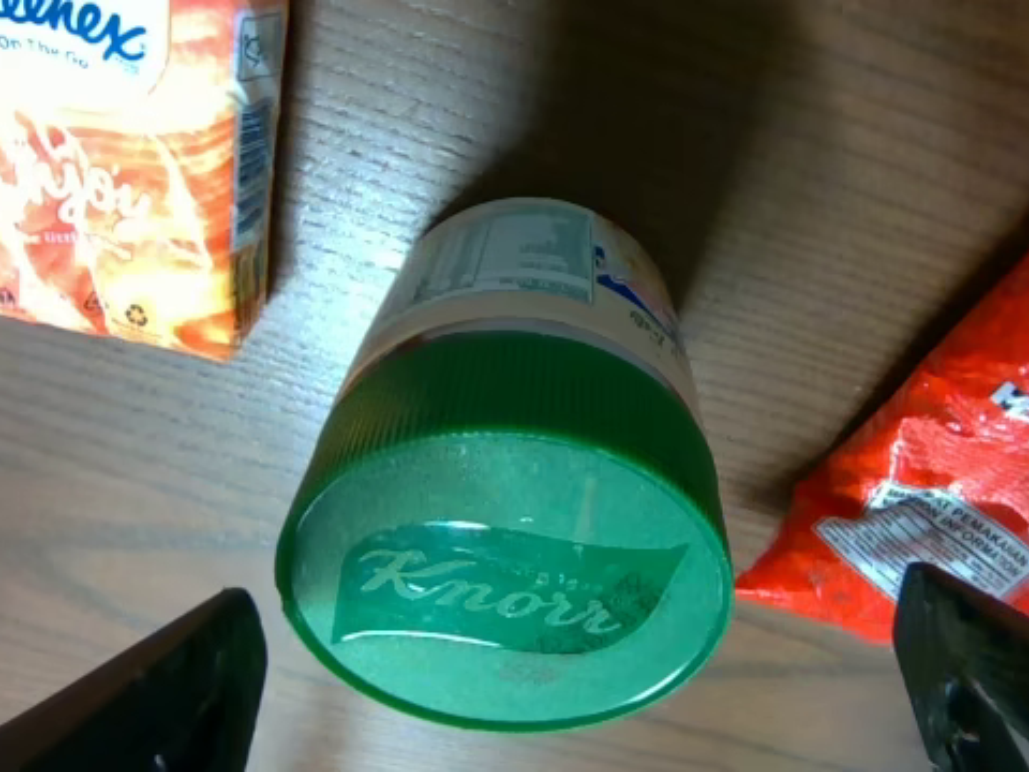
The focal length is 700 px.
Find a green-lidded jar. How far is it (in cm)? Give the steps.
Location: (504, 556)
Endpoints: (339, 399), (728, 551)
Size in pixels = √((728 − 339)² + (551 − 399)²) = 418 px
Real size ≈ 5.9 cm
Distance = focal length × real size ÷ size in pixels = 700 × 5.9 ÷ 418 = 9.9 cm
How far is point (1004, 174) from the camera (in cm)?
14.8
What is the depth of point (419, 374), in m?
0.096
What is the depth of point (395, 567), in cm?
9.3
